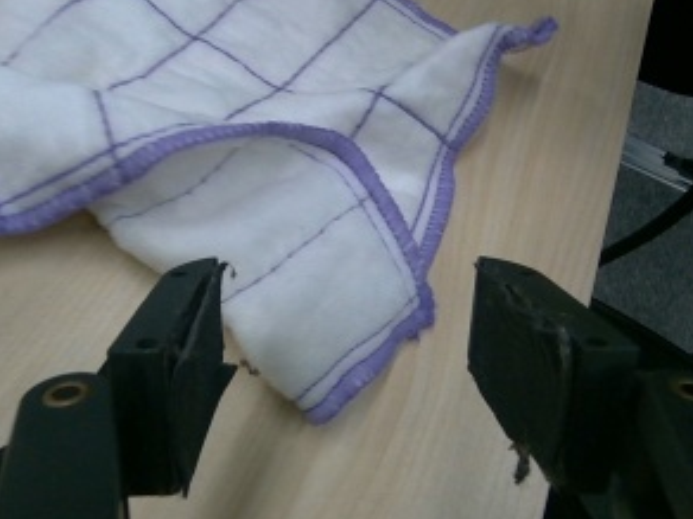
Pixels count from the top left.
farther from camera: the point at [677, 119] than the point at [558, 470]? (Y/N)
Y
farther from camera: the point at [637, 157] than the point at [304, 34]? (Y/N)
Y
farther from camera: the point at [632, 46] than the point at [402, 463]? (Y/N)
Y
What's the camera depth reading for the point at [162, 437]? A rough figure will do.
7 cm
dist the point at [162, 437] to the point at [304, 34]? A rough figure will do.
20 cm
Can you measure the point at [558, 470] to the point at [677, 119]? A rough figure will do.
136 cm
